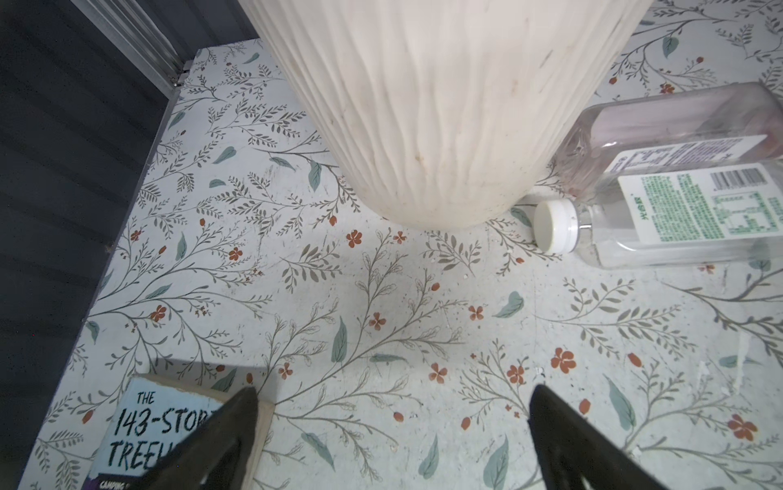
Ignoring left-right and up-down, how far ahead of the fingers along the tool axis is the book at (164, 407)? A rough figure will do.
about 8 centimetres
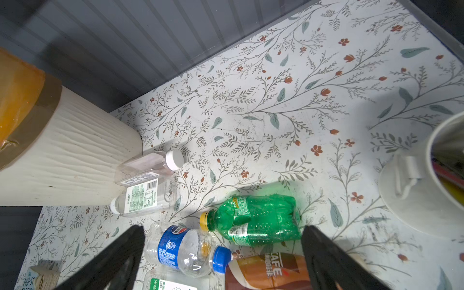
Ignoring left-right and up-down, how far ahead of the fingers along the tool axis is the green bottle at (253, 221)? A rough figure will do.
about 10 centimetres
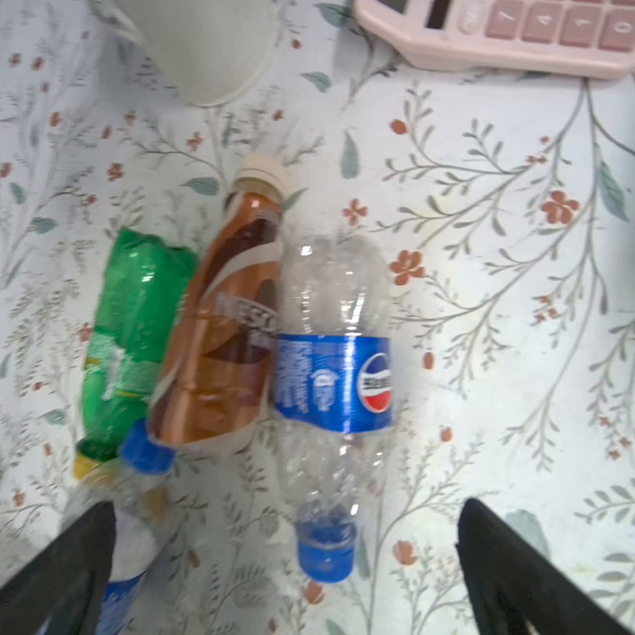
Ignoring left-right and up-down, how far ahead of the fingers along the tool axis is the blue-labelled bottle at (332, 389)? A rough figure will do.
about 7 centimetres
